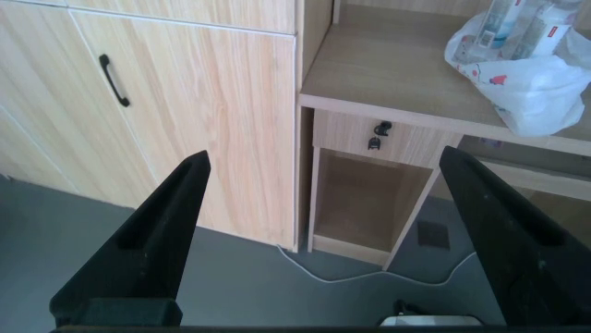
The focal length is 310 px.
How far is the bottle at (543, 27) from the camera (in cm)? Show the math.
True span ≈ 4.8 cm
Edge pixels: (532, 21), (561, 38)
Span in the image = √((561 - 532)² + (38 - 21)²) = 34 px
Distance from the camera = focal length · true span / span in the image = 310 · 4.8 / 34 = 43.8 cm
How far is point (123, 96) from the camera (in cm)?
64.2
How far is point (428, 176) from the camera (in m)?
0.656
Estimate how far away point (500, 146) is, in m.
0.579
